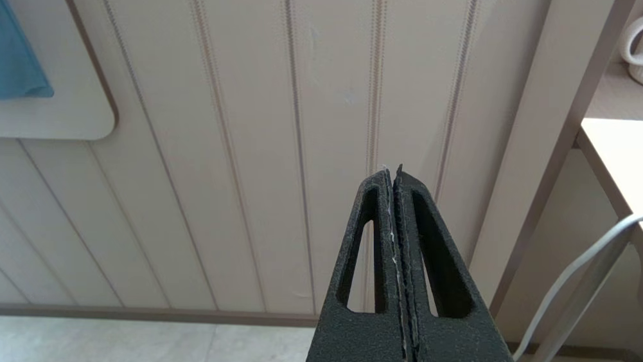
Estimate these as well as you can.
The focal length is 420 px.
### Which one's nearer, the spot at (381, 119) or the spot at (605, 174)?
The spot at (605, 174).

### If I'm looking through this camera, how far away is the spot at (564, 86)?
Approx. 40.3 centimeters.

### What's the z-distance of the spot at (563, 126) from the camera?
Approx. 39.5 centimeters.

### How far is the spot at (243, 2) from me, looking through this camera?
Approx. 52.6 centimeters.

### Check whether the distance from the camera to the spot at (63, 37) is below 43 centimeters.
Nope.

### How far back from the lens is the spot at (234, 118)?
Approx. 63.2 centimeters.

